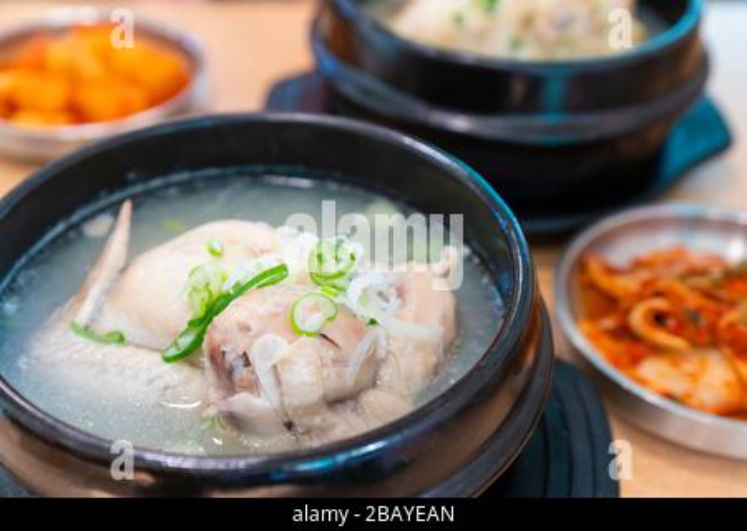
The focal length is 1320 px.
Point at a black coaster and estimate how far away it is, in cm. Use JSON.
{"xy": [661, 180], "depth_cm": 56.8}
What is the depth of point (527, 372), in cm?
37.0
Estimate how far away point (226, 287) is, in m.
0.38
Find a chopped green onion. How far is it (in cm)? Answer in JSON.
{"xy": [214, 311], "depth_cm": 37.9}
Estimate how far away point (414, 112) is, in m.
0.52
